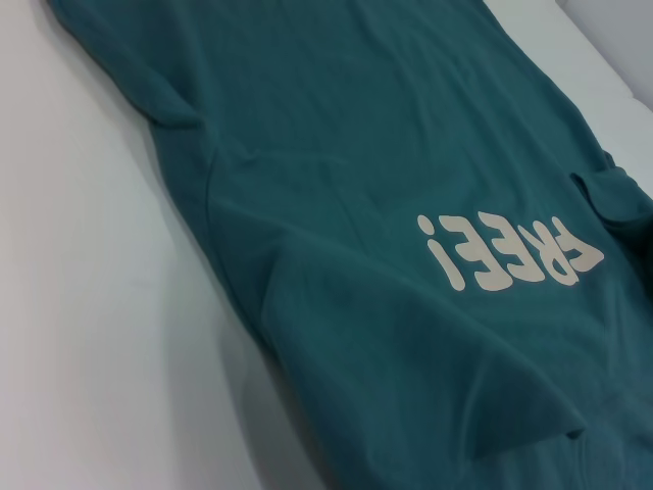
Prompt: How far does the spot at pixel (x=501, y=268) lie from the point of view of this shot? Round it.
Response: approx. 15 inches

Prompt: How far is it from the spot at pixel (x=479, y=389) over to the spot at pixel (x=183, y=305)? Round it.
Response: approx. 5 inches

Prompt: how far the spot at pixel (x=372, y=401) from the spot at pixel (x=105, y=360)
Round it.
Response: approx. 4 inches

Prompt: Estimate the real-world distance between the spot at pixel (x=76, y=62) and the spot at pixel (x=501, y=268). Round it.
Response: approx. 10 inches

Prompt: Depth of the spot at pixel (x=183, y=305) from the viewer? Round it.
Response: approx. 9 inches

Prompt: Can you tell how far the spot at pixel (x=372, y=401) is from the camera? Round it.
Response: approx. 9 inches

